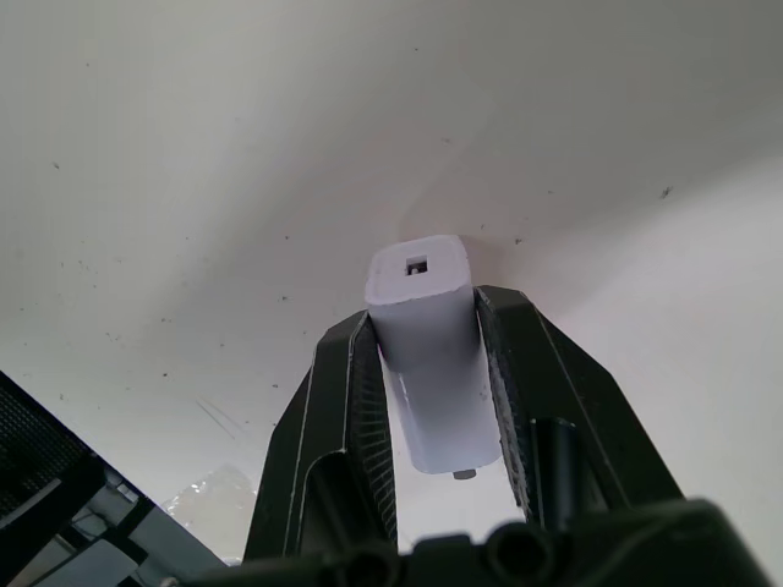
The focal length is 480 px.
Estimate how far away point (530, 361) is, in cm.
7.1
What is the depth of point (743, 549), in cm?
4.7
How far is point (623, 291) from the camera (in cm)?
10.7
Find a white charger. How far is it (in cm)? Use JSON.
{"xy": [420, 287], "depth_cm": 9.1}
